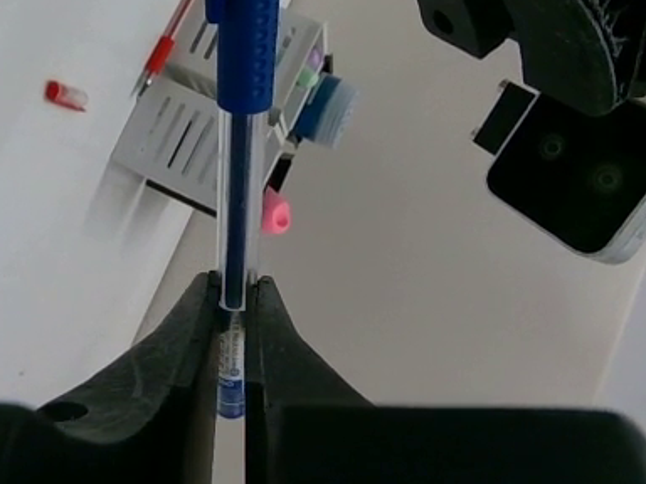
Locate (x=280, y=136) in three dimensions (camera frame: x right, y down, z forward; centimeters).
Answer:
(-3.6, -8.7, 54.2)

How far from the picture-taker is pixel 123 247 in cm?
62.4

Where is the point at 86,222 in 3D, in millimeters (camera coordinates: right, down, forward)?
(-189, -15, 514)

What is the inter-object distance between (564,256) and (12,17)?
0.651 m

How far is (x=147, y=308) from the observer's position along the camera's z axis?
0.815 meters

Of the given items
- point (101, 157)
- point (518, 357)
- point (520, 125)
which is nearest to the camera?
point (520, 125)

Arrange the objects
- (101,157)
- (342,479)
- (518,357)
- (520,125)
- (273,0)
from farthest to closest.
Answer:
1. (518,357)
2. (101,157)
3. (520,125)
4. (273,0)
5. (342,479)

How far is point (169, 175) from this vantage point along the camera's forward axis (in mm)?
501

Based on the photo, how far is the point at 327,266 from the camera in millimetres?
804

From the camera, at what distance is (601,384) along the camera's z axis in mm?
785

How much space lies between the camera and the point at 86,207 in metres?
0.500

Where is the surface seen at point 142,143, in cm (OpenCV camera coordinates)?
(-14.1, -7.7, 50.2)

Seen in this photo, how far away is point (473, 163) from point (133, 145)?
0.433m

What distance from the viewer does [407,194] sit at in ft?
2.614

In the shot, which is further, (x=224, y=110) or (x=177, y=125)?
(x=177, y=125)

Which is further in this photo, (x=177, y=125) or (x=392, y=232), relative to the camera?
(x=392, y=232)

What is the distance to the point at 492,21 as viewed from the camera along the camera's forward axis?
0.160 m

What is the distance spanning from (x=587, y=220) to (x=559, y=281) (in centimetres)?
62.7

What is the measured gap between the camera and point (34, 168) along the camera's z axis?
395 mm

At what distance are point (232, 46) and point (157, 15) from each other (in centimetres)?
39.5

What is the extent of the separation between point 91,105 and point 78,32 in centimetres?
6.7

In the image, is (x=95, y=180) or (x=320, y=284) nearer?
(x=95, y=180)

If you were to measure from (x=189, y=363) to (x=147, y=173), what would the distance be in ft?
1.423
